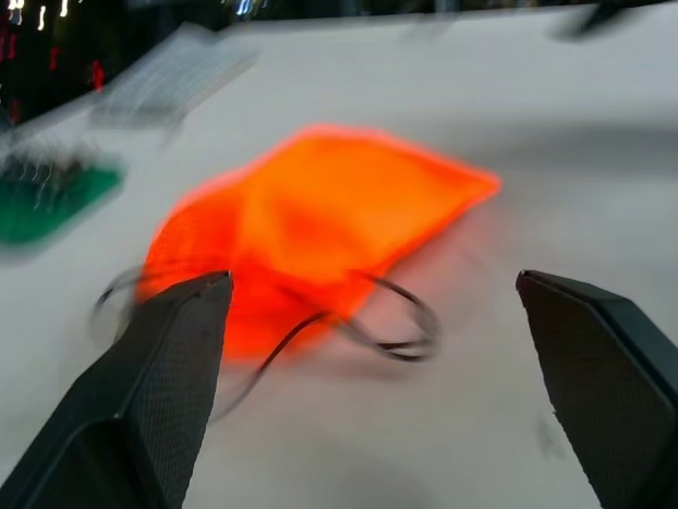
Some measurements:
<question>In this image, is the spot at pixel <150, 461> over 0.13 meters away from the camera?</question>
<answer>No</answer>
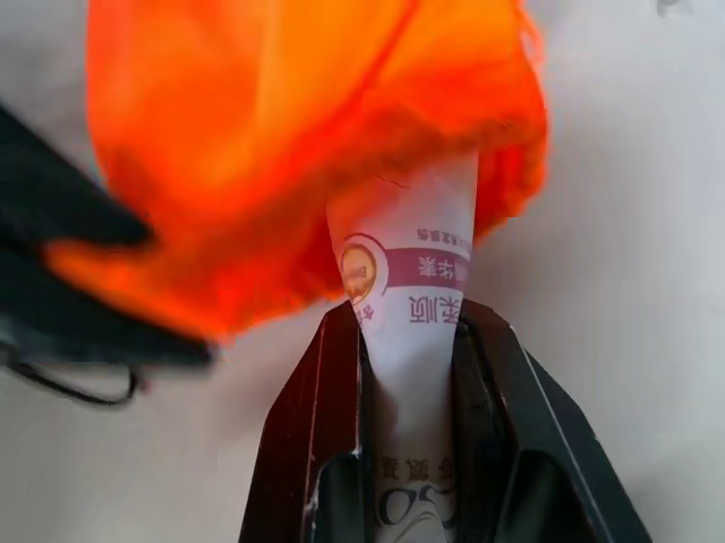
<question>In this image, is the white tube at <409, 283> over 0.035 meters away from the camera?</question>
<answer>Yes</answer>
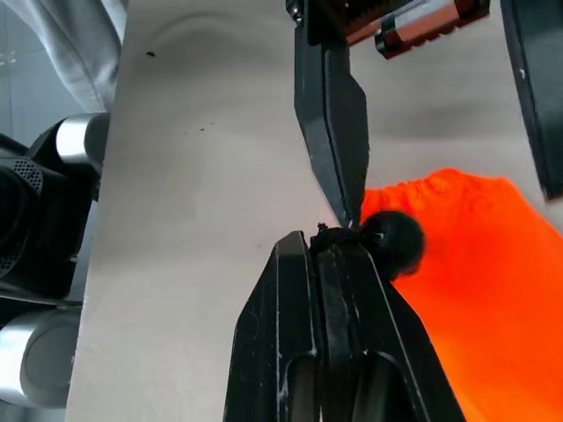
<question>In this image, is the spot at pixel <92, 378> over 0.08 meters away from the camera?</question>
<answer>Yes</answer>
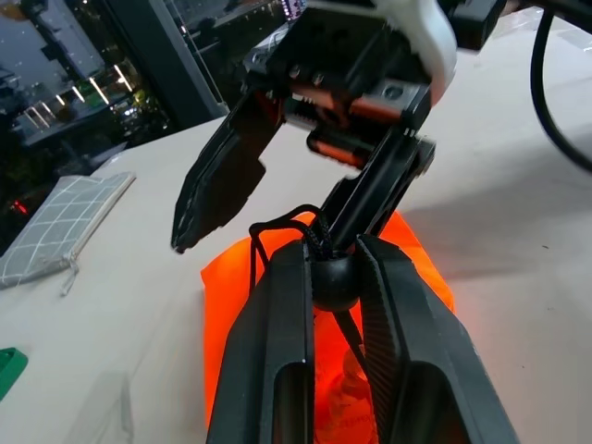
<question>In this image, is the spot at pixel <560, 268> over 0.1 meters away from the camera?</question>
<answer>Yes</answer>
